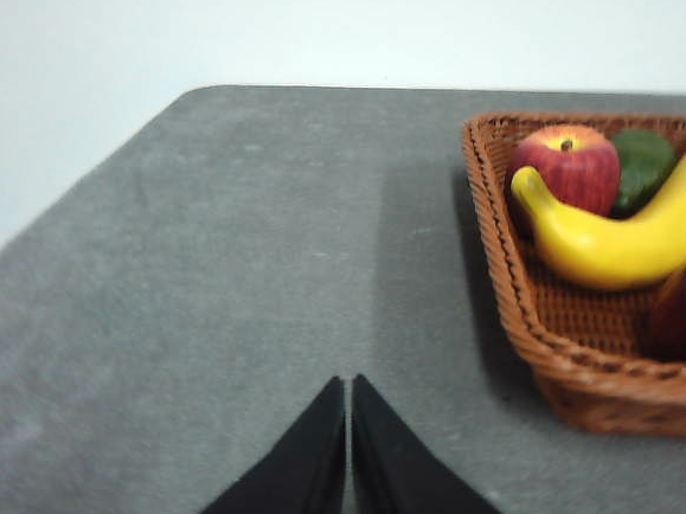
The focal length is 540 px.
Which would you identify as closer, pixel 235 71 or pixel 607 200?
pixel 607 200

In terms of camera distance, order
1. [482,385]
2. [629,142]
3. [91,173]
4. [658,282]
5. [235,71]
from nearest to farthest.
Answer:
[482,385] → [658,282] → [629,142] → [91,173] → [235,71]

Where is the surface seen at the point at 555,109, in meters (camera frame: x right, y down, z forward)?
(0.245, -0.171, 0.623)

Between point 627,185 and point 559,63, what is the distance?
37.2 centimetres

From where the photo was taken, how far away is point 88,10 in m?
0.670

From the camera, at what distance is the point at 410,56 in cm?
67.1

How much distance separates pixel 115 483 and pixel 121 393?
2.05 inches

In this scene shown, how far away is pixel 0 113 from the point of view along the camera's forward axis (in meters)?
0.751

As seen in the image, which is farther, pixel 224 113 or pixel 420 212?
pixel 224 113

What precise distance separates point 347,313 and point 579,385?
14.9 centimetres

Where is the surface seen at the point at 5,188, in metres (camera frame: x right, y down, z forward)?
(-0.506, -0.102, 0.817)

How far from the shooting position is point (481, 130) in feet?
1.345

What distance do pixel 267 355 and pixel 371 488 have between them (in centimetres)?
20.9

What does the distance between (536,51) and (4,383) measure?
64.0 centimetres

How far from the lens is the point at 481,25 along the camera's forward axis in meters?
0.645

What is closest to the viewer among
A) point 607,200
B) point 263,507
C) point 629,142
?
point 263,507

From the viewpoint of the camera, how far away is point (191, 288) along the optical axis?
1.130ft

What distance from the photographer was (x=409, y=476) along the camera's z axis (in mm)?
79

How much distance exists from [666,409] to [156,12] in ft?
2.220

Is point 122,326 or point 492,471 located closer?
point 492,471

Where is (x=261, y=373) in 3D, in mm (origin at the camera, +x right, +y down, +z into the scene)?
(-43, 61, 283)

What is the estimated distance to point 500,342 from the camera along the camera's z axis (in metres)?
0.299

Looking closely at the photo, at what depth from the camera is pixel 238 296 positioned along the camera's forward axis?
33.7 cm
